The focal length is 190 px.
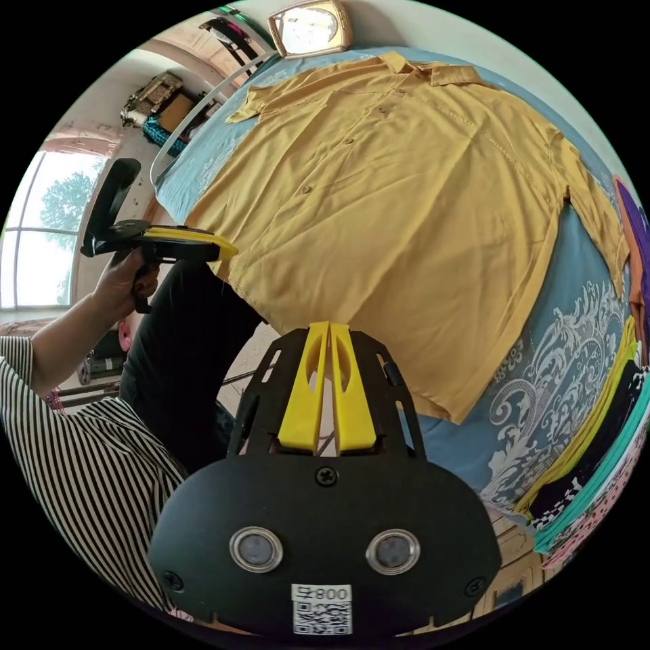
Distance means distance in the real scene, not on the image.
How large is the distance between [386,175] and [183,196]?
62.1 centimetres

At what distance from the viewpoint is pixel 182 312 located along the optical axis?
307 millimetres

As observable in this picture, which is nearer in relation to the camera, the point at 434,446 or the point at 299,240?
the point at 434,446

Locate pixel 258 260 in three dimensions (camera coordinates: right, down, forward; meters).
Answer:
(-0.104, -0.110, 0.279)

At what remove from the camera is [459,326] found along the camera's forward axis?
0.19 m

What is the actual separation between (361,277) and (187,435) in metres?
0.40

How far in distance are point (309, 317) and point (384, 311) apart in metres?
0.10

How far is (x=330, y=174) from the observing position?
240 mm

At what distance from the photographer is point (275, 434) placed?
0.06m

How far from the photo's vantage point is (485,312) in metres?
0.17

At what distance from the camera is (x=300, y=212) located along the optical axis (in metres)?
0.26

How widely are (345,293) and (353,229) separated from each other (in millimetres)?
88

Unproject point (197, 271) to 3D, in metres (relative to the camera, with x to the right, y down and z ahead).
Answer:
(-0.256, -0.118, 0.325)

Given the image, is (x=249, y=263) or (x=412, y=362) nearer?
(x=412, y=362)

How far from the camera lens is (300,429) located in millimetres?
62

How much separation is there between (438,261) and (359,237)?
103 mm

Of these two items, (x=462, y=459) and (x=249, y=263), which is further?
(x=249, y=263)

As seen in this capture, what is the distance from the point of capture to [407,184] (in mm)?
199

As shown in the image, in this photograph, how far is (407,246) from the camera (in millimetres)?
204

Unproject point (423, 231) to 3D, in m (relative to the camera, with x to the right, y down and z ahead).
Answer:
(0.122, -0.120, 0.195)

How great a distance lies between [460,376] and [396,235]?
0.19 meters
